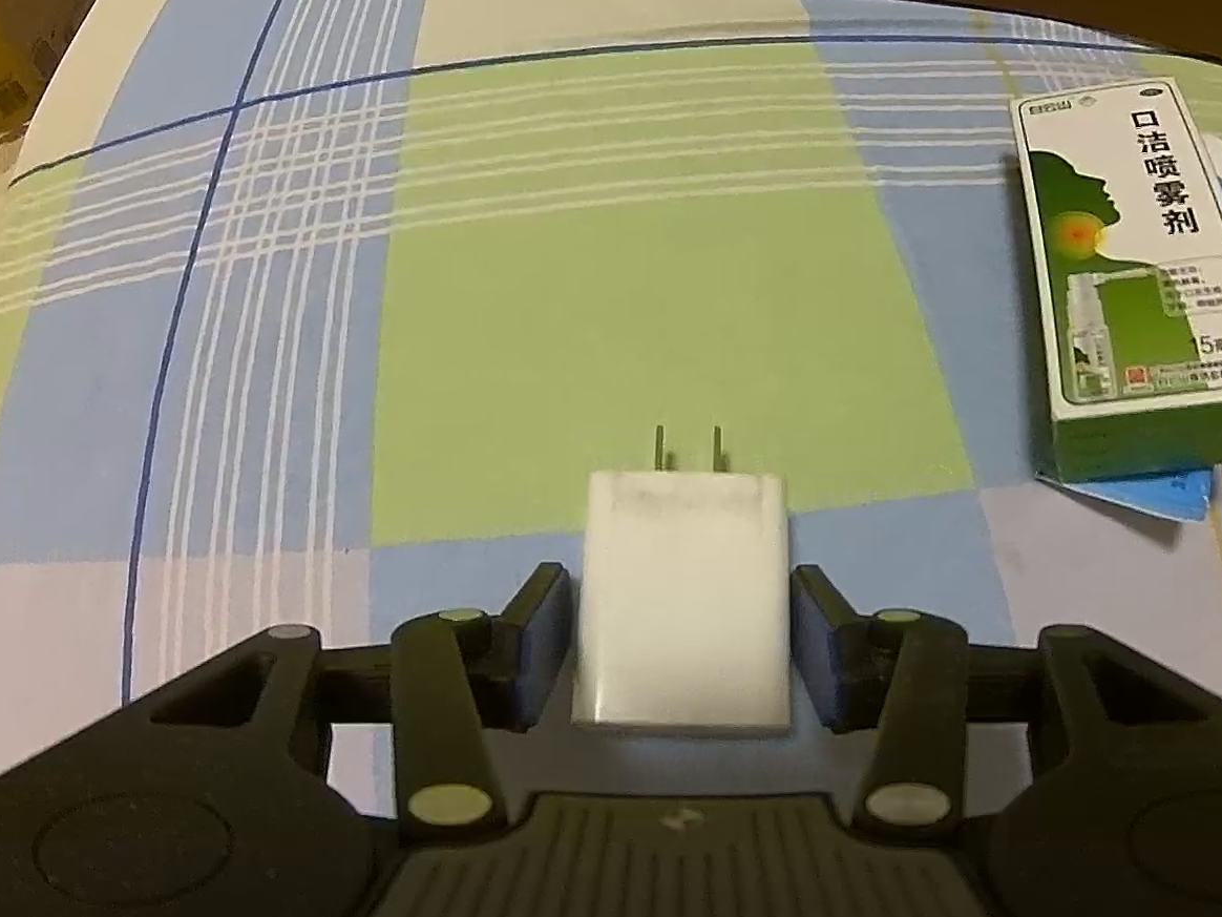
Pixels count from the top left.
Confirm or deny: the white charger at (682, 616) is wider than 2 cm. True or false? true
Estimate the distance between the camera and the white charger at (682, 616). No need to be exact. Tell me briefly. 14 cm from the camera.
